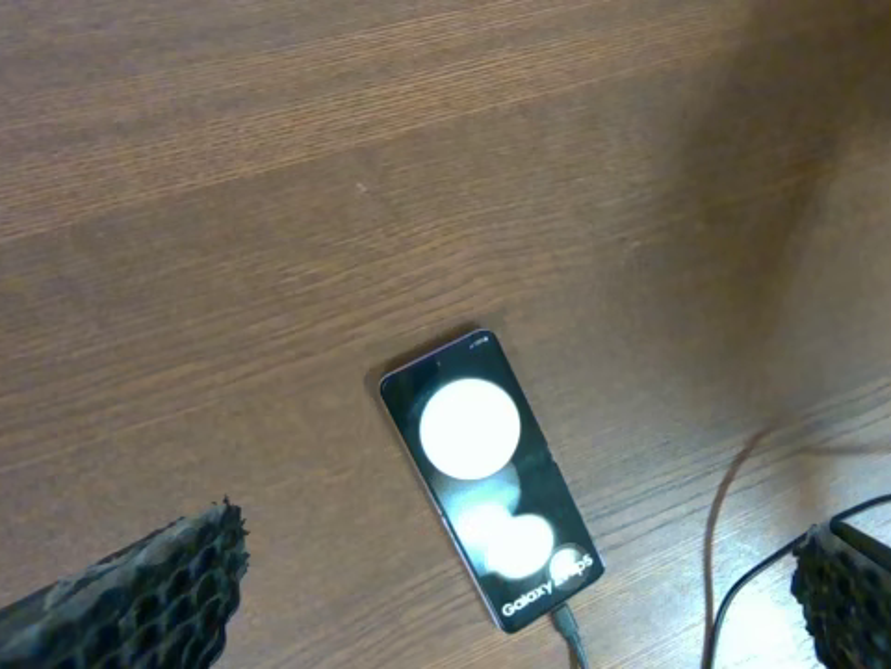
<question>Confirm or deny: the phone is wider than 17 centimeters. Return a boolean.</question>
<answer>False</answer>
<question>Estimate the actual length of the phone. No need to be exact.</question>
<answer>About 16 centimeters.</answer>
